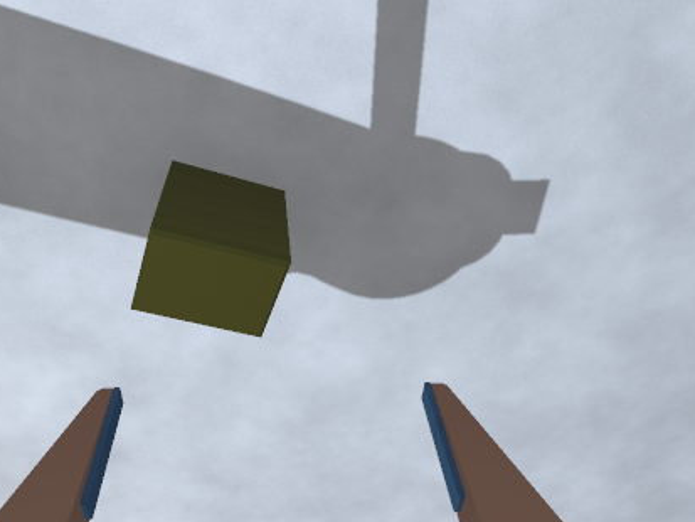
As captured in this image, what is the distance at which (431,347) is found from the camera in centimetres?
29.5

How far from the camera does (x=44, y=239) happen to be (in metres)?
0.228

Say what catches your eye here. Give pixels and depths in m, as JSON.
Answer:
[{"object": "block", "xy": [214, 251], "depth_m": 0.179}]

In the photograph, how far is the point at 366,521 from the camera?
0.375m

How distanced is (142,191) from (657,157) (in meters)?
0.218

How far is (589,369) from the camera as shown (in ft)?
1.045

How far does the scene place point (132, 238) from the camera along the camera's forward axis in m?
0.234

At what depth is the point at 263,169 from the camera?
22.5 centimetres

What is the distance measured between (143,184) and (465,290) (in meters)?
0.157

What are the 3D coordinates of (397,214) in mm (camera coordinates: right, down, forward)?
(22, -21, 246)

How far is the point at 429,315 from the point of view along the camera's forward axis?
0.282 meters

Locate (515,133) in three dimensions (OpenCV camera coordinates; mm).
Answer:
(68, -53, 232)

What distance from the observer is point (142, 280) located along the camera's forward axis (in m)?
0.181
